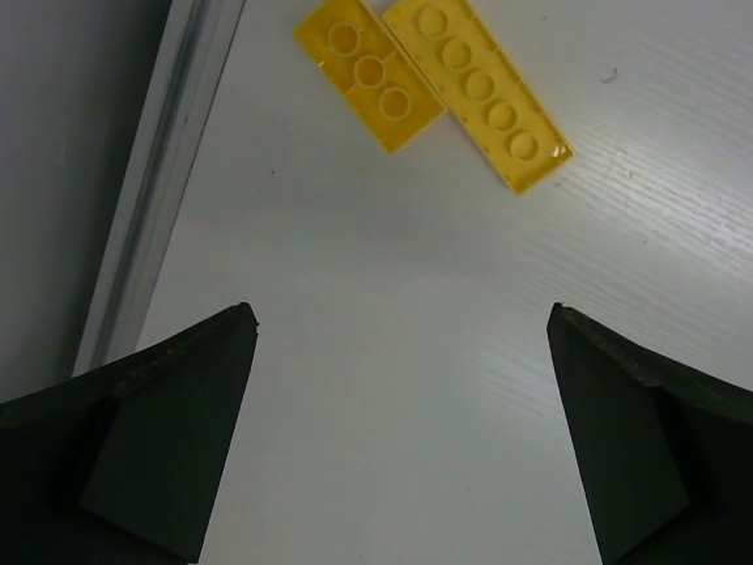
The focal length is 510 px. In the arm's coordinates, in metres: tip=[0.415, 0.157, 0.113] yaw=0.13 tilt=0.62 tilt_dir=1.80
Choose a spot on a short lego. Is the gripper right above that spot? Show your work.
Short lego: pixel (370, 68)
Spot straight below the gripper: (424, 236)
Gap right in the picture ≈ -0.020 m
Gap up in the picture ≈ 0.075 m
Picture right, in the arm's axes = (cos(yaw), sin(yaw)) = (cos(0.13), sin(0.13)) = (0.992, 0.130)
Picture up, in the arm's axes = (-sin(yaw), cos(yaw)) = (-0.130, 0.992)
Move = gap right × picture right + gap up × picture up = -0.020 × (0.992, 0.130) + 0.075 × (-0.130, 0.992) = (-0.030, 0.072) m
Target = tip + move = (0.415, 0.157) + (-0.030, 0.072) = (0.385, 0.229) m
Length of the move = √((-0.030)² + 0.072²) = 0.078 m
Lined up (within 0.02 m)? 0.078 ≥ 0.02, so no
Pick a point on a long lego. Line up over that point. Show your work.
Long lego: pixel (477, 79)
Spot straight below the gripper: (424, 236)
Gap right in the picture ≈ 0.024 m
Gap up in the picture ≈ 0.071 m
Picture right, in the arm's axes = (cos(yaw), sin(yaw)) = (cos(0.13), sin(0.13)) = (0.992, 0.130)
Picture up, in the arm's axes = (-sin(yaw), cos(yaw)) = (-0.130, 0.992)
Move = gap right × picture right + gap up × picture up = 0.024 × (0.992, 0.130) + 0.071 × (-0.130, 0.992) = (0.015, 0.074) m
Target = tip + move = (0.415, 0.157) + (0.015, 0.074) = (0.430, 0.231) m
Length of the move = √(0.015² + 0.074²) = 0.076 m
Lined up to begin with (within 0.02 m)? 0.076 ≥ 0.02, so no
